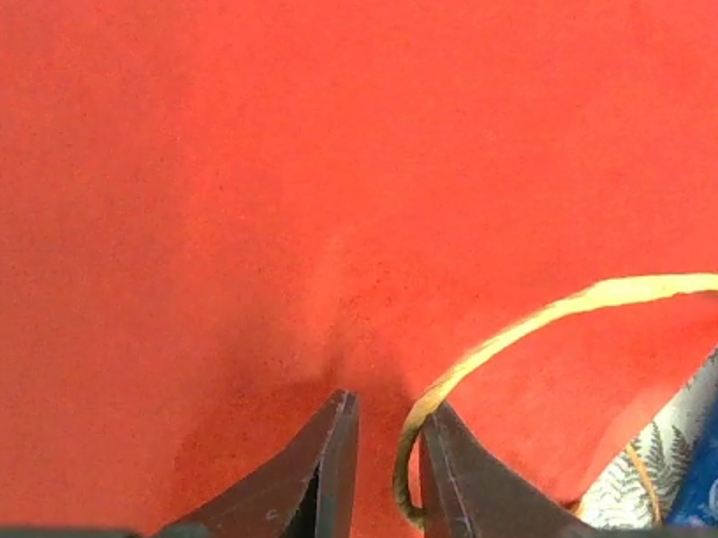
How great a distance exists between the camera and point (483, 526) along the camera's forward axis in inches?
2.94

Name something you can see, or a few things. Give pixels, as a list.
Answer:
- paper bag (275,153)

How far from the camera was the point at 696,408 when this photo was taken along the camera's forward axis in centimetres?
35.4

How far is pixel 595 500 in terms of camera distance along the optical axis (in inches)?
13.14

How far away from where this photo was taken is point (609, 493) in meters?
0.336

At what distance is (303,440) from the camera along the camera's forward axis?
0.367 feet

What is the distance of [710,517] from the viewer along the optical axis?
316mm
